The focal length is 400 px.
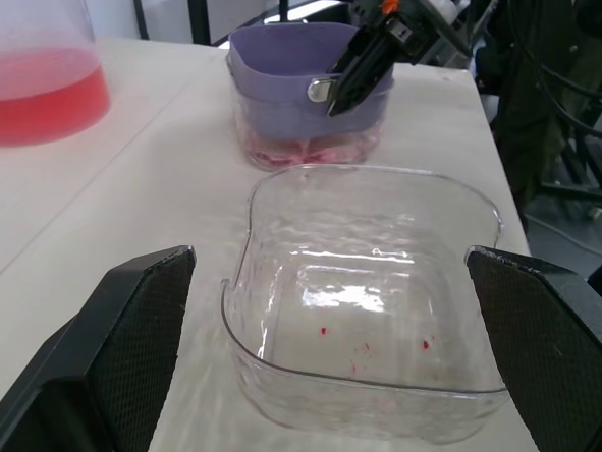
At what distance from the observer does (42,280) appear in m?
0.28

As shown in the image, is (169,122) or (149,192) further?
(169,122)

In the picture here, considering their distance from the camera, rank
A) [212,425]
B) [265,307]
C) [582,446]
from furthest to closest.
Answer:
[265,307] → [212,425] → [582,446]

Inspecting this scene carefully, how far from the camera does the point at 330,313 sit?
0.872 ft

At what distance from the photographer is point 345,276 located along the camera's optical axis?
0.29 m

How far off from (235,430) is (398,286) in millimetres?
145

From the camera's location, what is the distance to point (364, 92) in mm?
319

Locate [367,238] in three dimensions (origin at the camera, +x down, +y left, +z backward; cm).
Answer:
(1.0, -5.2, -31.4)

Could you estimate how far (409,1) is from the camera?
26.8 cm

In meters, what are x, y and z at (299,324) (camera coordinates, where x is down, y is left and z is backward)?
(0.063, 0.001, -0.258)

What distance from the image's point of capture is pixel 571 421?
64mm

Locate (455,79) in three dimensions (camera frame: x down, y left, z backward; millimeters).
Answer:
(-212, -225, -583)

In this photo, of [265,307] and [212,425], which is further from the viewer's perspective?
[265,307]

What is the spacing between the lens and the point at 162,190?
1.194 ft

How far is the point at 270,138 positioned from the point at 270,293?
15.2 centimetres

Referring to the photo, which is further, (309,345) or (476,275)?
(309,345)

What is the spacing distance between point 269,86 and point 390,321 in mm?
203

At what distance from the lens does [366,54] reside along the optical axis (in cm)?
29.5

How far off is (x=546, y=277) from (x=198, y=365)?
0.666 ft

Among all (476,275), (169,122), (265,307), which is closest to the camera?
(476,275)

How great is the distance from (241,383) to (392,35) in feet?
0.81

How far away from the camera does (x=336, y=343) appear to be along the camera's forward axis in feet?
0.81

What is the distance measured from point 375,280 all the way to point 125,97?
0.41 metres
